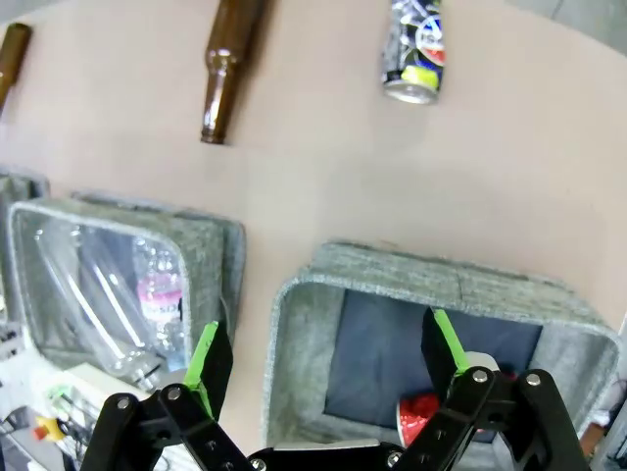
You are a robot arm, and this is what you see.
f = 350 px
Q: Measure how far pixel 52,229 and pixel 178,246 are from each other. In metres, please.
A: 0.260 metres
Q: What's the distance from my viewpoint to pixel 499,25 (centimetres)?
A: 28.9 centimetres
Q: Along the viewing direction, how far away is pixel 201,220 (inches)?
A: 15.8 inches
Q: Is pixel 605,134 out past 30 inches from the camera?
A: no
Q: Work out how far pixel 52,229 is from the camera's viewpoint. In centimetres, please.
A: 38.5 centimetres
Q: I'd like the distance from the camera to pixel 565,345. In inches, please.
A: 10.7 inches
